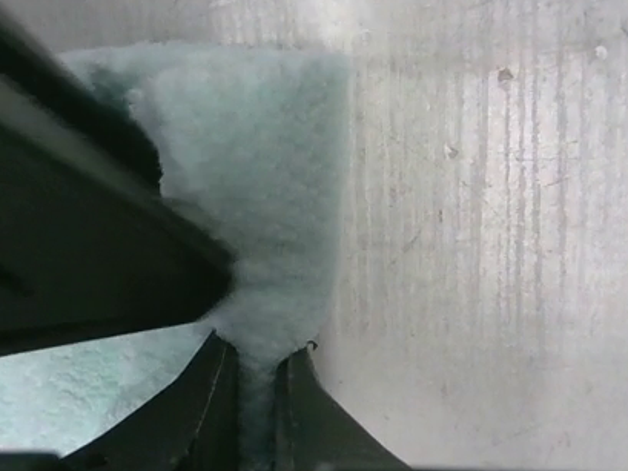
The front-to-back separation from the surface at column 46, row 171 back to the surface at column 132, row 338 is 0.081 metres.
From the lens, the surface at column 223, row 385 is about 0.104 metres away.
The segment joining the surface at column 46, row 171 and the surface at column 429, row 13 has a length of 0.096 metres.
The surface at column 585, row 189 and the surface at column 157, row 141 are 0.104 metres apart.
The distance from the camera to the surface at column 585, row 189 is 0.149 metres.
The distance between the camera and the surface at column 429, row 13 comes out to 0.143 metres.
